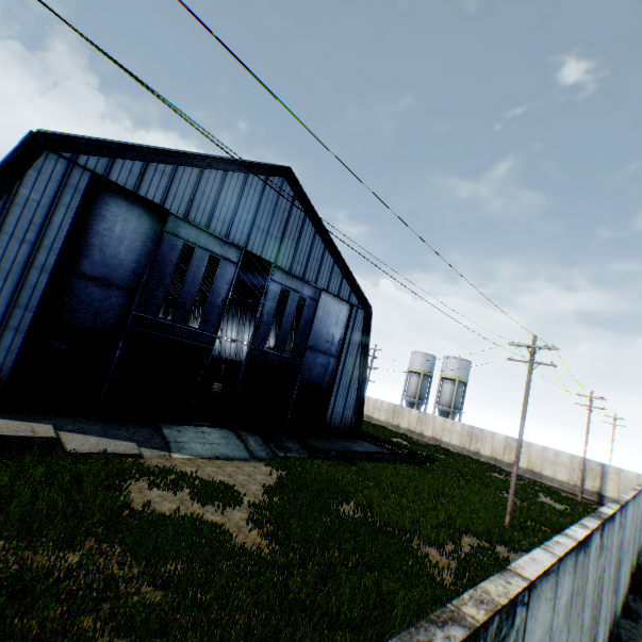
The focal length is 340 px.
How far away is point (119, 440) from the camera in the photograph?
571 inches

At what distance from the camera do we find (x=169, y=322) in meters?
17.8

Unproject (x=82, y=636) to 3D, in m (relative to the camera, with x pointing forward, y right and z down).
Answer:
(5.64, -3.87, 5.10)

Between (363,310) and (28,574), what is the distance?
975 inches

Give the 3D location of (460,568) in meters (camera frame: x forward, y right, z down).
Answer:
(11.53, 4.67, 8.25)

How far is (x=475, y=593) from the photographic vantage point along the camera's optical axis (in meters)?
2.64

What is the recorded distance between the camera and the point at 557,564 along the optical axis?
3.87 metres

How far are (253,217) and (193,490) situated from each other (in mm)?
15210

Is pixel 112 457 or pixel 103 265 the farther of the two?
pixel 103 265

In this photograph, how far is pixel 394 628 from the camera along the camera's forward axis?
729 centimetres

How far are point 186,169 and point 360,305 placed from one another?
53.3ft

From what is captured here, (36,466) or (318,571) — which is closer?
(318,571)

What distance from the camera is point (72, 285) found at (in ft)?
50.6

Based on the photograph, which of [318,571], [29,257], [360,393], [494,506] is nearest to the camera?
[318,571]

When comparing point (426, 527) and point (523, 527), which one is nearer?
point (426, 527)

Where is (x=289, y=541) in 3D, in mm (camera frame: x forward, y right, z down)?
(9890, -909, 6302)

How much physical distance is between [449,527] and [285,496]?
733 cm

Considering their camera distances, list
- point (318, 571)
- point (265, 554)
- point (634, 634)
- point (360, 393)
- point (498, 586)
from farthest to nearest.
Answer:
point (360, 393)
point (634, 634)
point (265, 554)
point (318, 571)
point (498, 586)

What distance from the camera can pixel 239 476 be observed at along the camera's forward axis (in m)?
15.0

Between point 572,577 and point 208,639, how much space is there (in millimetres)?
6013

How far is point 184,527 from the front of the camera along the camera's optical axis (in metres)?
9.37

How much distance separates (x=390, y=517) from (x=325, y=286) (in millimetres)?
15992

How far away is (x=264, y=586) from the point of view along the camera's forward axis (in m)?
7.74
